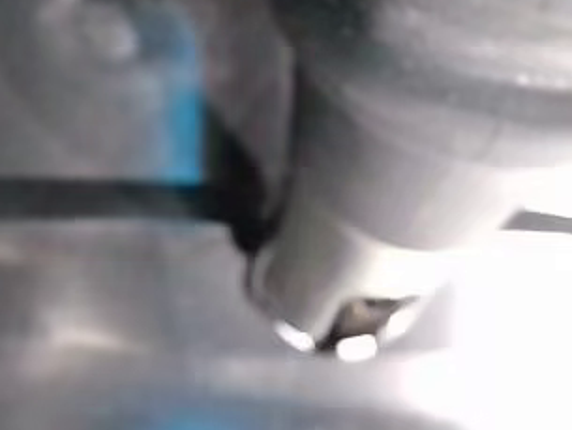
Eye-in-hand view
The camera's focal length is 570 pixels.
Input: Less than 4 centimetres between the lens and the spot at column 524, row 68?
A) No
B) Yes
Output: A)
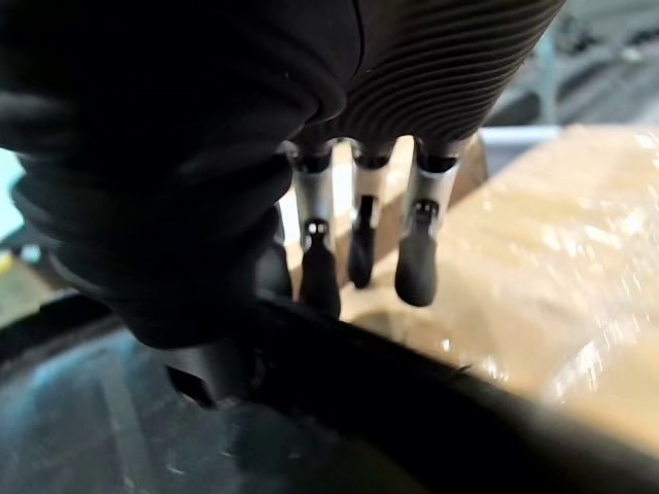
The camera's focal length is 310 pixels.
Input: Less than 2.9 centimetres between the lens and the spot at column 144, row 304?
A) No
B) Yes
Output: A)
